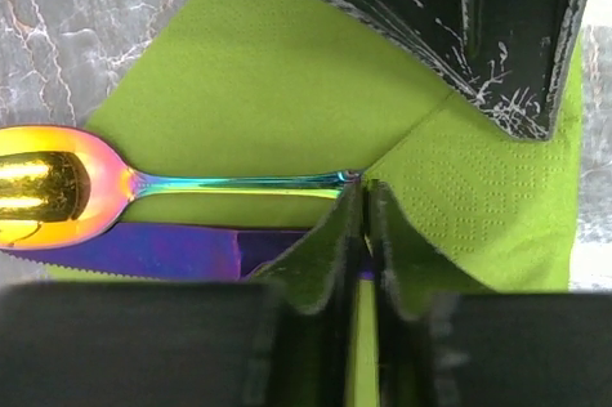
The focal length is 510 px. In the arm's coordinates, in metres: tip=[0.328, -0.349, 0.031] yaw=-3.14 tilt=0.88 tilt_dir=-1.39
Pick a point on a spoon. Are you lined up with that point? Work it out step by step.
Spoon: at (34, 187)
Going straight down, the gripper lands at: (376, 188)
Offset right in the image ~ -0.111 m
Offset up in the image ~ 0.000 m
Image right, in the arm's axes = (cos(yaw), sin(yaw)) = (cos(-3.14), sin(-3.14)) = (-1.000, -0.002)
Image up, in the arm's axes = (-sin(yaw), cos(yaw)) = (0.002, -1.000)
Move = offset right * image right + offset up * image up = -0.111 * (-1.000, -0.002) + 0.000 * (0.002, -1.000) = (0.111, 0.000) m
Goal = tip + move = (0.328, -0.349) + (0.111, 0.000) = (0.439, -0.349) m
Distance to move = sqrt(0.111**2 + 0.000**2) = 0.111 m
Lined up (within 0.02 m)? 0.111 >= 0.02, so no
